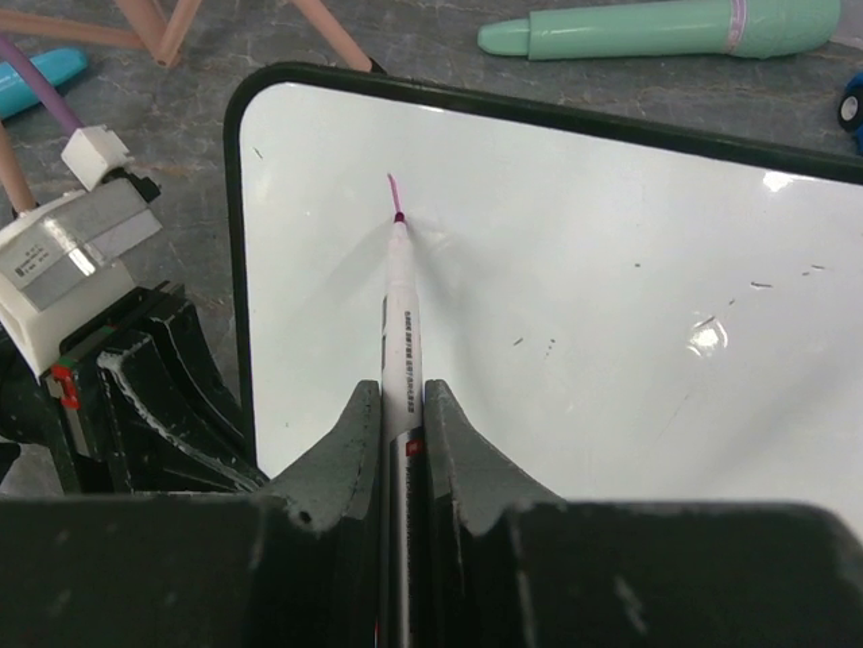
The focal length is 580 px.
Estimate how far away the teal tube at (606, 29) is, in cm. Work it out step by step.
Real size ~ 23.6 cm
Edge pixels: (480, 31), (835, 27)
Size in pixels = sqrt((835 - 480)**2 + (31 - 27)**2) = 355 px
Distance from the camera = focal length * real size / size in pixels = 580 * 23.6 / 355 = 38.6 cm
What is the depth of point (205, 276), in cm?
40.4
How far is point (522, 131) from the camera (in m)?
0.162
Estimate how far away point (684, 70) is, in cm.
41.8
